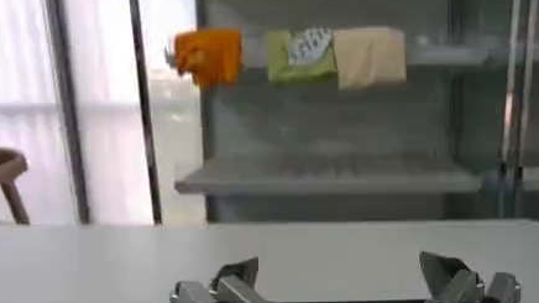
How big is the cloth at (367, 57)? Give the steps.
Actual size ≈ 18.7 cm
Edges: (336, 60), (404, 54)
Size in pixels = √((404 - 336)² + (60 - 54)²) = 68 px
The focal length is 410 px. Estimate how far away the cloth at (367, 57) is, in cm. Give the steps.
Depth = focal length × actual size / size in pixels = 410 × 18.7 / 68 = 112.8 cm
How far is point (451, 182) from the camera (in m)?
1.200
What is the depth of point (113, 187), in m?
1.874
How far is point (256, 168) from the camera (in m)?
1.345
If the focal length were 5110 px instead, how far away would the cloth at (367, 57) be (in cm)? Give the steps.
Depth = focal length × actual size / size in pixels = 5110 × 18.7 / 68 = 1405.2 cm
